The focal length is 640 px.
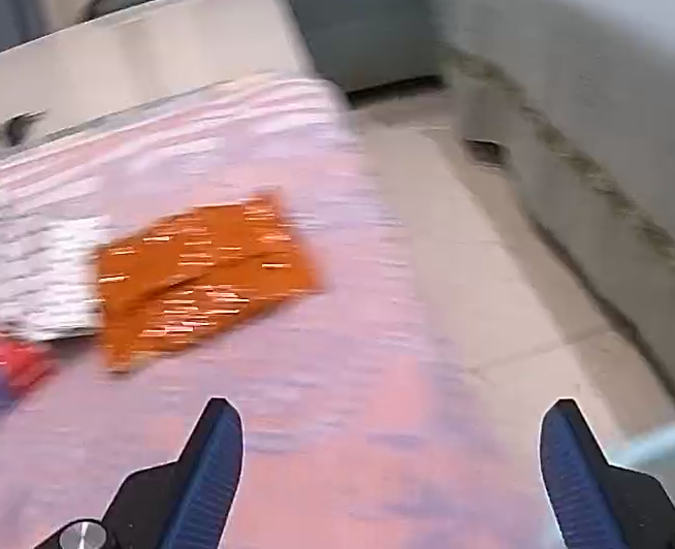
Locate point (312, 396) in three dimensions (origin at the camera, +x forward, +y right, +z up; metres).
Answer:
(0.250, -0.010, -0.048)

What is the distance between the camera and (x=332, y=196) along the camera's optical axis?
1.210 feet

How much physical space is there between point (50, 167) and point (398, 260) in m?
0.35

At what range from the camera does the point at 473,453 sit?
8.58 inches

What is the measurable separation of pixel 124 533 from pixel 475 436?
0.17 meters

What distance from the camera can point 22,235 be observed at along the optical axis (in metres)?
0.32

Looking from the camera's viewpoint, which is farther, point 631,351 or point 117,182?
point 631,351

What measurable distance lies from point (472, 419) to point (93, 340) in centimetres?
19.1

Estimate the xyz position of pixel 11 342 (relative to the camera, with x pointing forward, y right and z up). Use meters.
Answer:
(0.292, -0.166, -0.034)

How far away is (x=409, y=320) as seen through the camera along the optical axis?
0.28 metres

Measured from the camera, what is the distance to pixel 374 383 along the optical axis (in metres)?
0.25

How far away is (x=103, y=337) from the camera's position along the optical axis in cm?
28.9

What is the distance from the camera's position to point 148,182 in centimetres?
43.6

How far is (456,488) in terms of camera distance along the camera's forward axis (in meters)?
0.20

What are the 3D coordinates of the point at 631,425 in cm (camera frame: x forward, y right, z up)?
(65.1, 32.8, -17.3)

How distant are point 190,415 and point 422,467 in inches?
3.93

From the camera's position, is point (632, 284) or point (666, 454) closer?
point (666, 454)

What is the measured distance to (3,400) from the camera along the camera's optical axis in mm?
276

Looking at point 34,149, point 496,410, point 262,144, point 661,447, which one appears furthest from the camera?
point 496,410

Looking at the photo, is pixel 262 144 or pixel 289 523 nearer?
pixel 289 523

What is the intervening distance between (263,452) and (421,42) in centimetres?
128.1

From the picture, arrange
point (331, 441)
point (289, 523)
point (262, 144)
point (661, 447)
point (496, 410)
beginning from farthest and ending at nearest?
point (496, 410) > point (262, 144) > point (661, 447) > point (331, 441) > point (289, 523)

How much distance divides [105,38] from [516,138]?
2.201 ft
